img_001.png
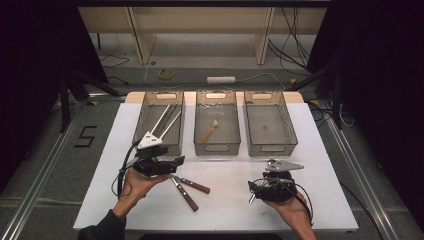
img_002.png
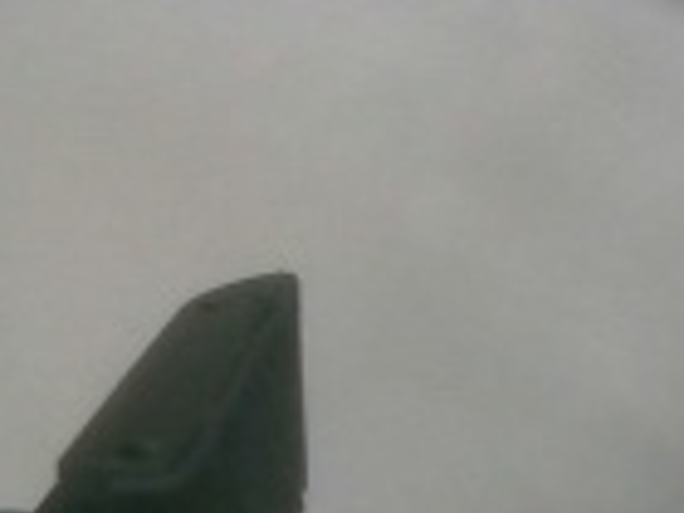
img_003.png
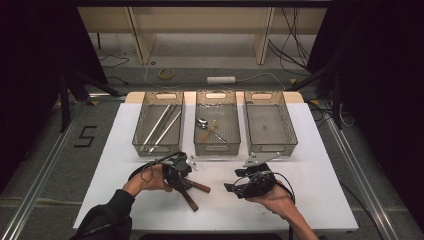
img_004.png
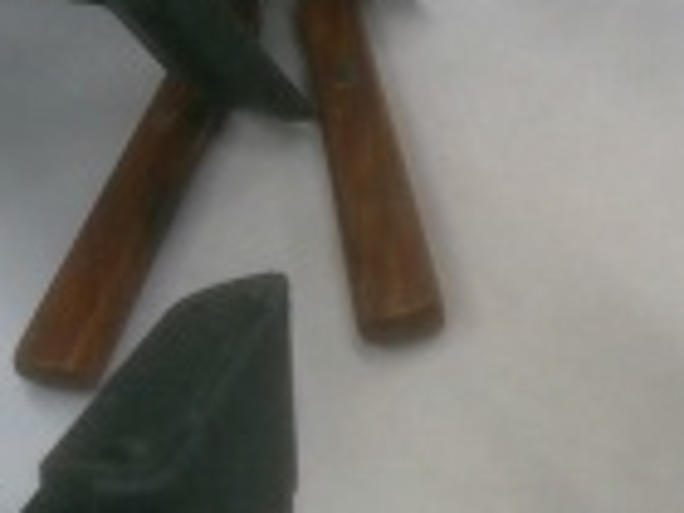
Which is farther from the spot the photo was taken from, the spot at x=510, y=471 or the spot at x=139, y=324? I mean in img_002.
the spot at x=139, y=324
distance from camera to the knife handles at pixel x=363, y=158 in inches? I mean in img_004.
8.4 in
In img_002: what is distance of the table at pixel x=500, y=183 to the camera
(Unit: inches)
7.1 in
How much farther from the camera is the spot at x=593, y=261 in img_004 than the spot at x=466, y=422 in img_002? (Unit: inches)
1.4 in
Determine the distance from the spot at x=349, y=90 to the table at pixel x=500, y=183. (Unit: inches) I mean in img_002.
1.4 in
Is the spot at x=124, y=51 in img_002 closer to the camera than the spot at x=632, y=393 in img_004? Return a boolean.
false
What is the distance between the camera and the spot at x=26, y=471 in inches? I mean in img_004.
8.3 in
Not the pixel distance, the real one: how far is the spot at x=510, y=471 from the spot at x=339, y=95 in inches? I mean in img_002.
3.1 in
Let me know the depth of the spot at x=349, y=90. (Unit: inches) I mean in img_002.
7.8 in
